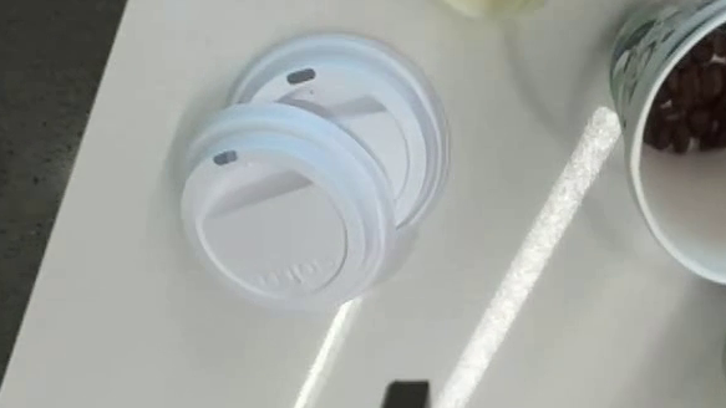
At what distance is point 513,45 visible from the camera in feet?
1.224

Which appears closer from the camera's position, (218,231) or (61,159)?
(218,231)

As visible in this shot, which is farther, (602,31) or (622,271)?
(622,271)

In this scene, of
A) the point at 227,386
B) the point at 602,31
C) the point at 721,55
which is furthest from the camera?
the point at 227,386

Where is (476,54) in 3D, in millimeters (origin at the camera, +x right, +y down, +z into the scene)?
(47, -61, 376)

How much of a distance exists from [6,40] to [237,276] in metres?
1.034

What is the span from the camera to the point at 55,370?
0.440 meters

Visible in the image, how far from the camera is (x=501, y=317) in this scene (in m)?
0.417

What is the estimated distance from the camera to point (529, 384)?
1.403 ft

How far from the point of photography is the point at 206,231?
0.385m

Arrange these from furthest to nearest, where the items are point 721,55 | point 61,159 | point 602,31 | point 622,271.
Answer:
point 61,159
point 622,271
point 602,31
point 721,55

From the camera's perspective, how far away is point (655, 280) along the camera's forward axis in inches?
15.93

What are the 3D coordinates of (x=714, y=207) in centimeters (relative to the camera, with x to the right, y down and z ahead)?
(12.5, 0.0, 31.4)

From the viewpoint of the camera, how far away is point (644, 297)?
40.8 centimetres

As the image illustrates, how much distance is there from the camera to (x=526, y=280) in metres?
0.409

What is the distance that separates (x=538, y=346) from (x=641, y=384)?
2.20 inches

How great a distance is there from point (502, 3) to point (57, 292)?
9.11 inches

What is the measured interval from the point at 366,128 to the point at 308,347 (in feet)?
0.380

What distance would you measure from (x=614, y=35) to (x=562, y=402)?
6.96 inches

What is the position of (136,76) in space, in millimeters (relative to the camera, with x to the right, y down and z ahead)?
(-88, -50, 391)

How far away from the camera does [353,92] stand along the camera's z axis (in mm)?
366

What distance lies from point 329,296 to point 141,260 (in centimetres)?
8.9

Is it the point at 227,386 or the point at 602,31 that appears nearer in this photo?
the point at 602,31
